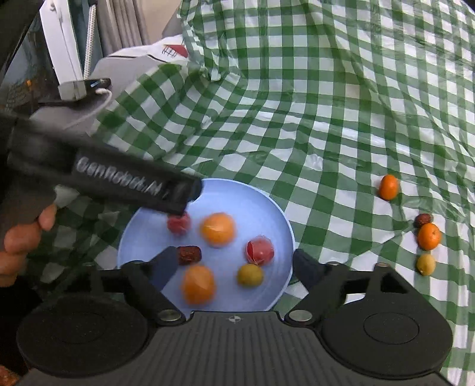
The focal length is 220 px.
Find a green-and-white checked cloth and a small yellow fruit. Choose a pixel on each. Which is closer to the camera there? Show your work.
Green-and-white checked cloth: at (302, 101), depth ~ 46.0 cm
Small yellow fruit: at (249, 274), depth ~ 21.3 cm
Comparison: 21.3 < 46.0
Answer: small yellow fruit
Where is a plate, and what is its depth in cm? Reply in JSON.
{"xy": [256, 215], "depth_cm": 27.4}
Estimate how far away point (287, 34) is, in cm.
41.3
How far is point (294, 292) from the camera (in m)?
0.211
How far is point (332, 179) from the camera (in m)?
0.321
